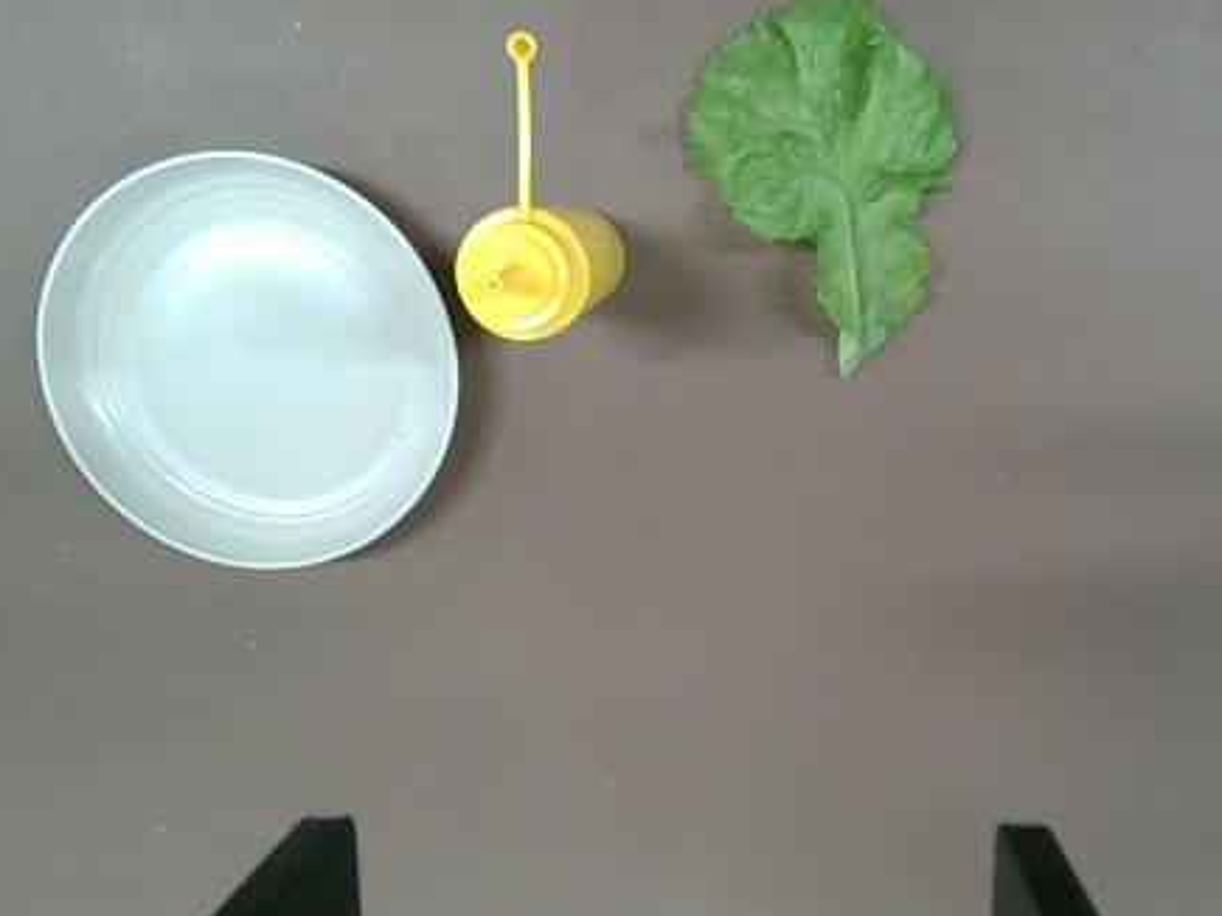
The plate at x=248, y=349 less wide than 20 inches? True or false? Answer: True
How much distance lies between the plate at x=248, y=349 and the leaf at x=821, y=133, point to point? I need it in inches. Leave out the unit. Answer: 11.6
